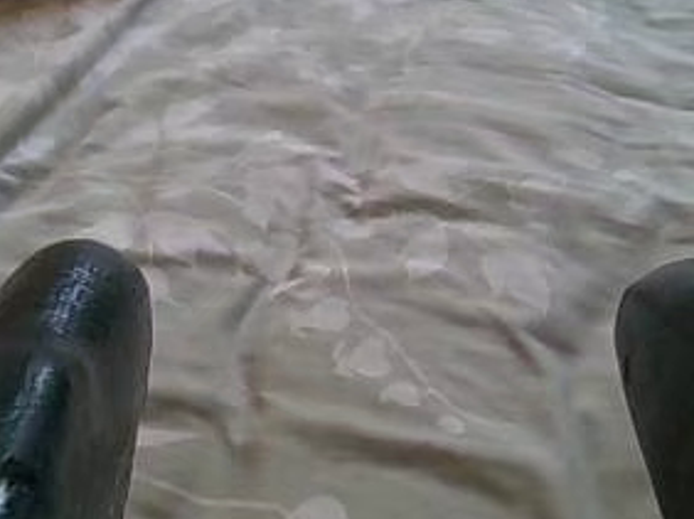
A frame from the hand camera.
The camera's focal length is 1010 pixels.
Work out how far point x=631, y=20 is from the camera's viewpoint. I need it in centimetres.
59.9 cm or so.

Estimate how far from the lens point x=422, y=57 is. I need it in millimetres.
Point x=422, y=57 sits about 574 mm away.

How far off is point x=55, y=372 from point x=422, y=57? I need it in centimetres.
About 52.1 cm, straight-line.

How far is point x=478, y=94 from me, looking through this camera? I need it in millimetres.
I'd estimate 547 mm.

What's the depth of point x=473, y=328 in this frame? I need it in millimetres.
Around 426 mm.

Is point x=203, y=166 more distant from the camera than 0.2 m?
Yep.

